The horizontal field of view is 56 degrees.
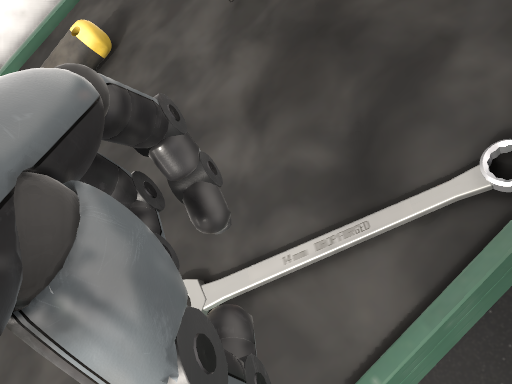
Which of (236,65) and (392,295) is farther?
(236,65)

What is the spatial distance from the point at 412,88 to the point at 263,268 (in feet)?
0.376

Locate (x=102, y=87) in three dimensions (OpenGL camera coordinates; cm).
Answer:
(-4.3, 2.9, -13.3)

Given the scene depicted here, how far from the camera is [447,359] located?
10.86 inches

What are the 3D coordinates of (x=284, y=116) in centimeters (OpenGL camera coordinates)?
(1.6, 4.3, -27.1)

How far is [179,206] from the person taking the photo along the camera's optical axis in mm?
283

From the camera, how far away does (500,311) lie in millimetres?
273

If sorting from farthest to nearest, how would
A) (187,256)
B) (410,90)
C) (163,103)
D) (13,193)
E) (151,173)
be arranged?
(151,173), (187,256), (410,90), (163,103), (13,193)

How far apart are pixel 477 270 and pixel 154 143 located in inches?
4.98

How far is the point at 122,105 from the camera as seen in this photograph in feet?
0.459

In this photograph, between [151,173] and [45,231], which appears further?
[151,173]

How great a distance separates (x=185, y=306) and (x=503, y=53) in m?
0.195

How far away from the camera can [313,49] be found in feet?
0.923

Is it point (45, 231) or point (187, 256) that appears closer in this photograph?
point (45, 231)

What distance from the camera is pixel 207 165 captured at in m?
0.181

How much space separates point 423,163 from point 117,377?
0.551 feet

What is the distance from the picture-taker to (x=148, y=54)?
0.368 metres

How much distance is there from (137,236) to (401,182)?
0.508 feet

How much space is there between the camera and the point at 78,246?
82 millimetres

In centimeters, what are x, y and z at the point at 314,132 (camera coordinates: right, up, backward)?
(3.1, 3.2, -25.5)

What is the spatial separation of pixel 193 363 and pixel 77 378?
0.077 ft

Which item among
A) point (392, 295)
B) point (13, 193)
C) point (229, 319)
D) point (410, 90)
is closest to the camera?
point (13, 193)

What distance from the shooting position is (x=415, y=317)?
0.190m
